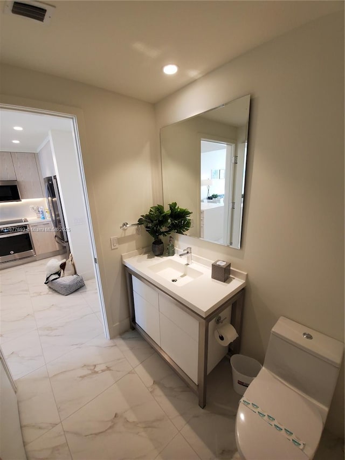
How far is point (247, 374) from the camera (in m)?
1.55
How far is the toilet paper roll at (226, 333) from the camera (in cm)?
138.7
